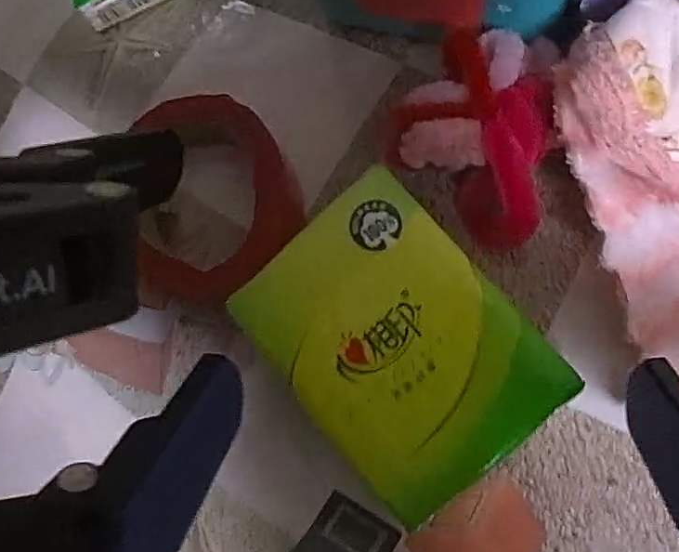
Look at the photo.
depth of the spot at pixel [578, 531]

11.6 centimeters.

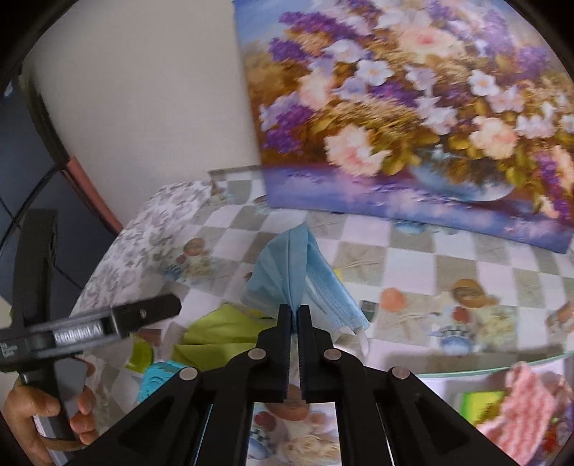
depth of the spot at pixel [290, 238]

15.0 centimeters.

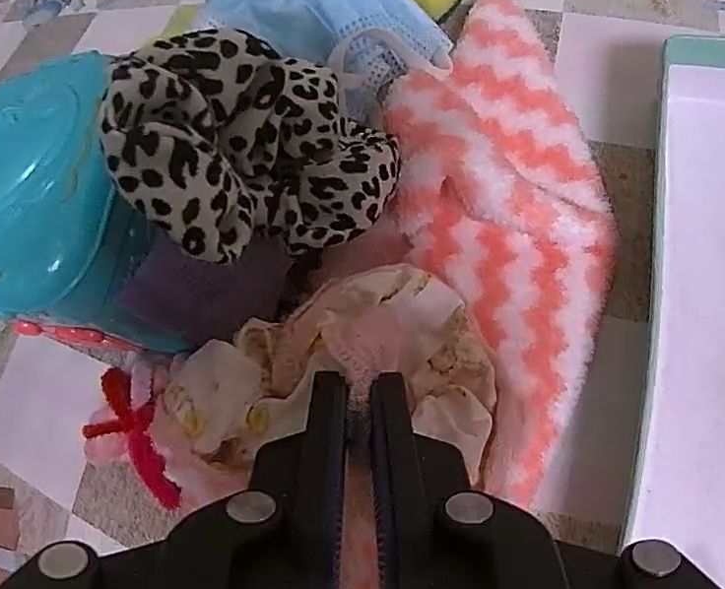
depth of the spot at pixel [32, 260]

13.8 centimeters.

